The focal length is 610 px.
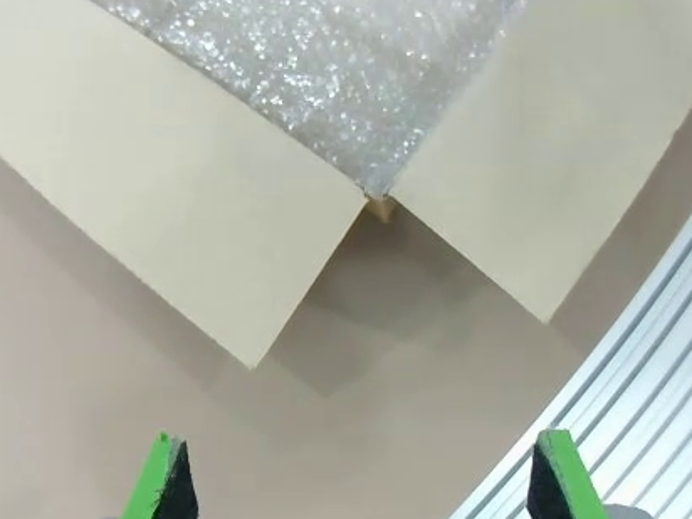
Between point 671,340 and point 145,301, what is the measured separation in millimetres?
468

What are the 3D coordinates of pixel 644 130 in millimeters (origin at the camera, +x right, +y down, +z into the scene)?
(173, -76, 319)

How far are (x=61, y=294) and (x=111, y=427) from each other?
10.8cm

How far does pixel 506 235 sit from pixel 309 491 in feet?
0.739

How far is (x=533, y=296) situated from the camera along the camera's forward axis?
1.061ft

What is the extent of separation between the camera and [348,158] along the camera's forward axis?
39.5cm

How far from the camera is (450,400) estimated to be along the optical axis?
0.396 meters

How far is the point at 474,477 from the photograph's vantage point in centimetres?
39.2

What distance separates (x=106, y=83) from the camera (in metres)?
0.334

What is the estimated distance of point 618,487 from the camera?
51.7 centimetres

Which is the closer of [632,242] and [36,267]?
[632,242]

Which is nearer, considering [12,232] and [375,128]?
[375,128]

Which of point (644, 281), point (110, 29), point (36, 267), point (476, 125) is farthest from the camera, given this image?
point (36, 267)

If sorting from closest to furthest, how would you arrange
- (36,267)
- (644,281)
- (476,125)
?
(476,125), (644,281), (36,267)

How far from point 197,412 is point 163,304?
0.080 m

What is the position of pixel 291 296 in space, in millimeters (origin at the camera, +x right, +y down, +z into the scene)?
(-30, 20, 330)

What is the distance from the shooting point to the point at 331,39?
1.319ft

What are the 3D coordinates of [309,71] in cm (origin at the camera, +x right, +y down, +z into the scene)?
(-2.4, -12.8, 40.2)

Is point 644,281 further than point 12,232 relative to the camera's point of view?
No

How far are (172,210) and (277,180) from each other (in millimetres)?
71

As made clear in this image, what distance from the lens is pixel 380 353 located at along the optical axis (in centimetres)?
40.3

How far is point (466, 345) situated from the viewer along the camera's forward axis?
0.397 meters

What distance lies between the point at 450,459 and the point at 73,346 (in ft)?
0.948
